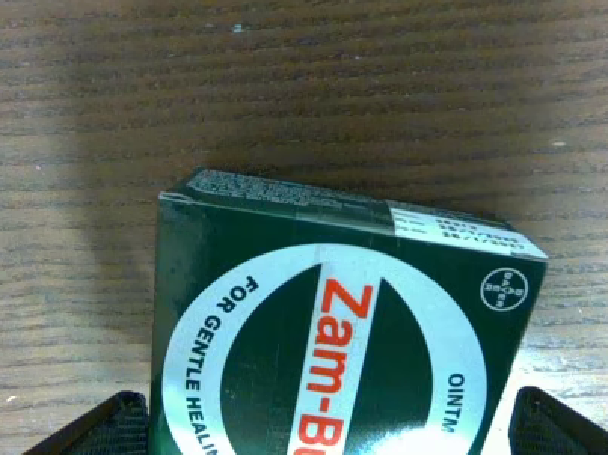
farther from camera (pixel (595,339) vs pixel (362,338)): pixel (595,339)
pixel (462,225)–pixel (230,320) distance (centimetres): 4.4
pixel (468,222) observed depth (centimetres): 9.1
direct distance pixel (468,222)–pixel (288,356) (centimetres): 4.1
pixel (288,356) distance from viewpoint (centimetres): 8.0
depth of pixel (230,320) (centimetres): 7.9
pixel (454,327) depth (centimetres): 7.9
